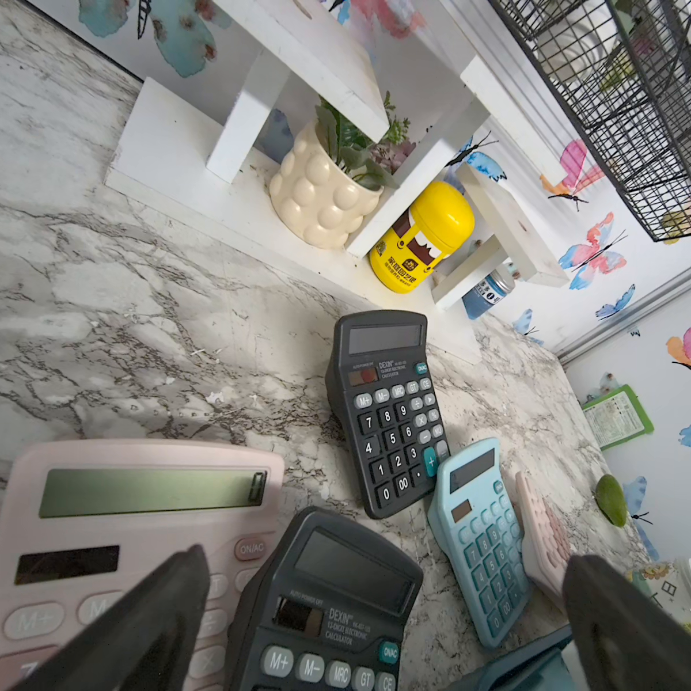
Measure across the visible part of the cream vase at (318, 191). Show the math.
Physical span ≈ 7.6 cm
Edge pixels: (286, 225), (340, 170)
Apparent span = √((340 - 286)² + (225 - 170)²) = 77 px
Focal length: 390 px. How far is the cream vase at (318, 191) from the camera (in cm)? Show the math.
Distance from the camera = focal length · physical span / apparent span = 390 · 7.6 / 77 = 38.5 cm
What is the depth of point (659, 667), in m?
0.06
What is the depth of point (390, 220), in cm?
43.2
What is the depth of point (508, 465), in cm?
49.7
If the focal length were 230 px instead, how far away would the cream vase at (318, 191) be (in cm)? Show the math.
Distance from the camera = focal length · physical span / apparent span = 230 · 7.6 / 77 = 22.7 cm
